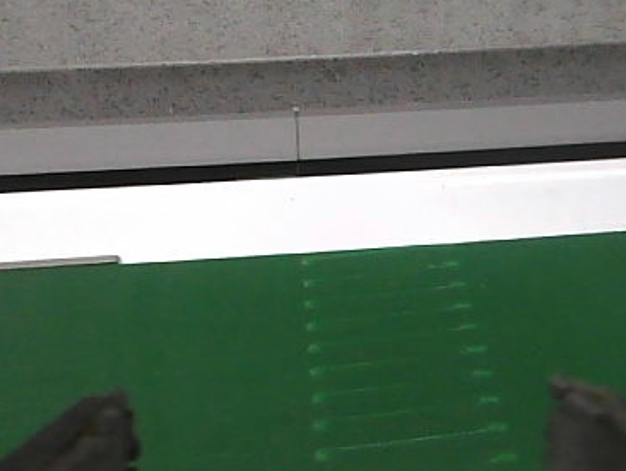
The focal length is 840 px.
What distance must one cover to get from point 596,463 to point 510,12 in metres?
0.54

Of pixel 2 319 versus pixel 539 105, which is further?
pixel 539 105

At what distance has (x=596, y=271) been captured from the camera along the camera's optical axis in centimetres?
41.9

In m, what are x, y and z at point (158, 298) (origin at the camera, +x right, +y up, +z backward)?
(-0.076, -0.031, -0.417)

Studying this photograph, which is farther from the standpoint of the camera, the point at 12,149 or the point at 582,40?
the point at 12,149

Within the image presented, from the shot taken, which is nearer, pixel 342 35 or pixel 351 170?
pixel 342 35

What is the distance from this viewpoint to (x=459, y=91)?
0.57 metres

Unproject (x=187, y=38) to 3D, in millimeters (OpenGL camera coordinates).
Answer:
(-85, 133, -574)

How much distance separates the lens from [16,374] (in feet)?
1.26

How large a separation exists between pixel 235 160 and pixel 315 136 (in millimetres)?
61

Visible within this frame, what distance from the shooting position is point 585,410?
100mm

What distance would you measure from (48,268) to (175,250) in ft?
0.41

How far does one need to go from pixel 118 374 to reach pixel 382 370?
11.8 cm

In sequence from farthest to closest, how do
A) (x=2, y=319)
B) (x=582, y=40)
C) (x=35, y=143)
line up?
(x=35, y=143), (x=582, y=40), (x=2, y=319)

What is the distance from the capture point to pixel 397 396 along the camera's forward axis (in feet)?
1.19

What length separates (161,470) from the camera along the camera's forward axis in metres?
0.34

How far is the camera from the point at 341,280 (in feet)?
1.39

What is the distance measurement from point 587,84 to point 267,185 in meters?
0.23

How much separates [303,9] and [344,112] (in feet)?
0.28

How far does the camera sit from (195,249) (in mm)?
552

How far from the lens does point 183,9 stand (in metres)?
0.61

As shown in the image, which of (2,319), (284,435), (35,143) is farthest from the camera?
(35,143)

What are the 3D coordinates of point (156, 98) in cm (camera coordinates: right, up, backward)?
(-10.4, 9.1, -56.3)
